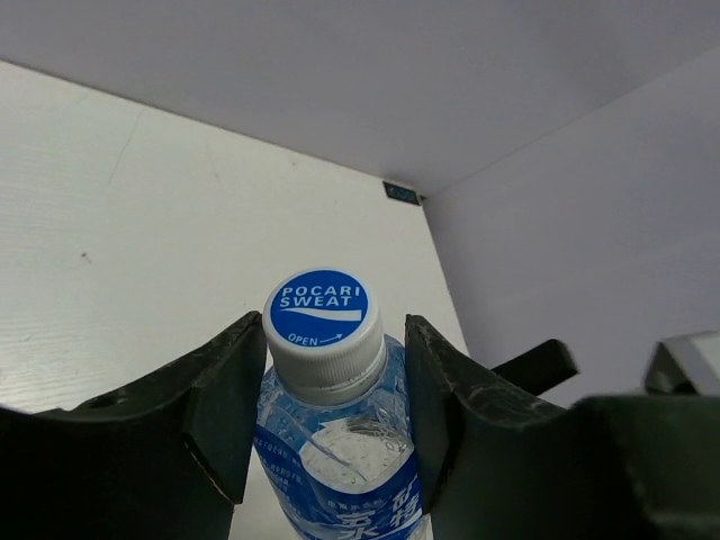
### how far away is the point at [344, 100] from the bottle at [326, 338]
A) 4.3 inches B) 37.8 inches C) 8.9 inches D) 18.3 inches
D

### Tell me how far it is between the point at [353, 212] and the point at [376, 116].
A) 12.7 inches B) 8.4 inches C) 19.2 inches D) 5.6 inches
D

### For this photo, is the point at [677, 93] or the bottle at [326, 338] closer to the camera?
A) the point at [677, 93] B) the bottle at [326, 338]
B

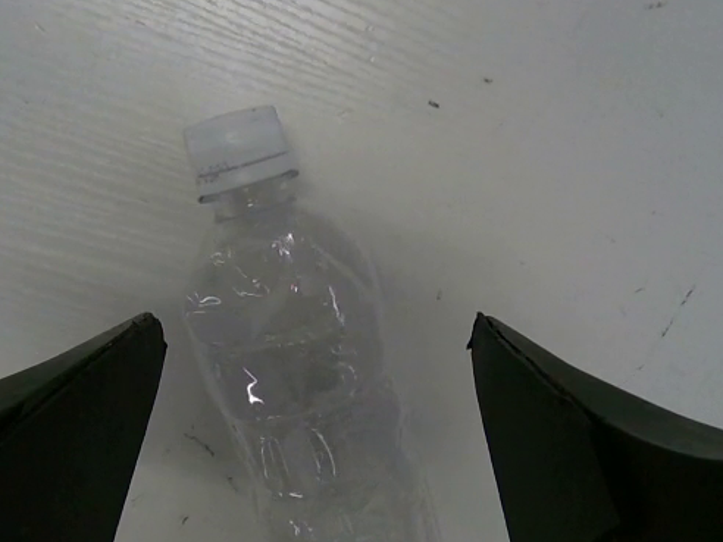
### how far away is the colourless crinkled plastic bottle at [297, 403] from the point at [448, 414]
A) 2.4 inches B) 3.8 inches C) 6.1 inches D) 1.5 inches
B

### Tell me how far it is between the point at [689, 441] and the point at [24, 93].
A) 8.2 inches B) 16.4 inches
A

### For this photo, is the point at [678, 223] or the colourless crinkled plastic bottle at [297, 403] closer to the camera?
A) the colourless crinkled plastic bottle at [297, 403] B) the point at [678, 223]
A

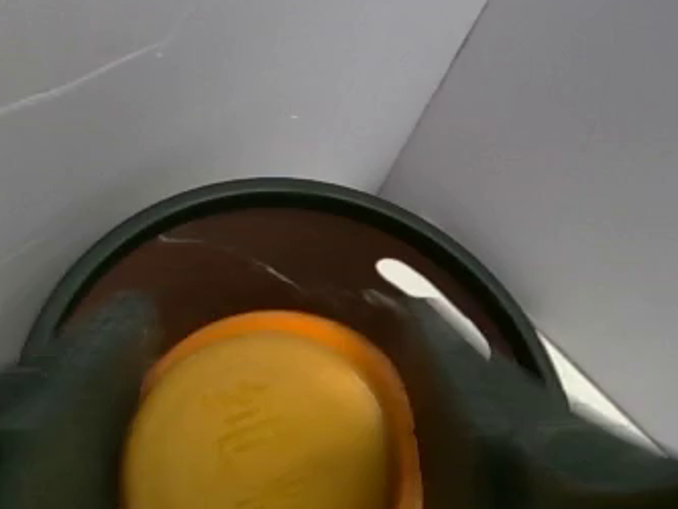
### how far away is the orange-cap bottle at [263, 473] from the bin at [277, 192]
A) 17.6 inches B) 2.0 inches C) 4.1 inches D) 8.5 inches
D

### Tell me how far it is between the point at [318, 9] and the point at [636, 355].
A) 24.6 inches B) 43.6 inches C) 13.9 inches
C

### For this photo, is the orange-cap bottle at [263, 473] or the point at [174, 11] closer to the camera?
A) the orange-cap bottle at [263, 473] B) the point at [174, 11]
A

